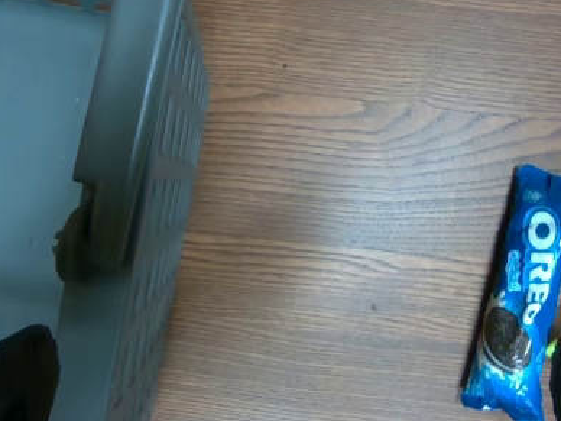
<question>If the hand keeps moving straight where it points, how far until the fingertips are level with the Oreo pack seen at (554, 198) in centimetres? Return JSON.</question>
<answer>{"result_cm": 25.3}</answer>
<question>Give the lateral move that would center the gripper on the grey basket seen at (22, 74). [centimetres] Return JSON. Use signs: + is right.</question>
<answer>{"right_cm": -22.7}</answer>
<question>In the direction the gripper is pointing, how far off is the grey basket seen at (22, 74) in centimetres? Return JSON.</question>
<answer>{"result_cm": 31.2}</answer>
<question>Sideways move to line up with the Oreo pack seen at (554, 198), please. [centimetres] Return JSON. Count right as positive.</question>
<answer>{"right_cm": 20.0}</answer>
